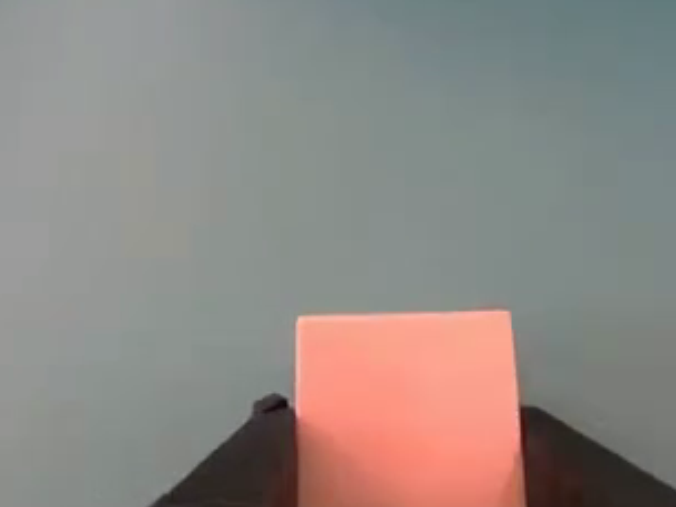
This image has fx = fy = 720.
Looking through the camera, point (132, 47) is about 16.8 centimeters away.
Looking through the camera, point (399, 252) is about 14.6 centimeters away.
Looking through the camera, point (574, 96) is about 15.8 centimeters away.
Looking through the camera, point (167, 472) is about 13.1 centimeters away.
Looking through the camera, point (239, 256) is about 14.7 centimeters away.
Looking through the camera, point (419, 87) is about 16.0 centimeters away.
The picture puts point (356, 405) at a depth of 9.4 centimeters.
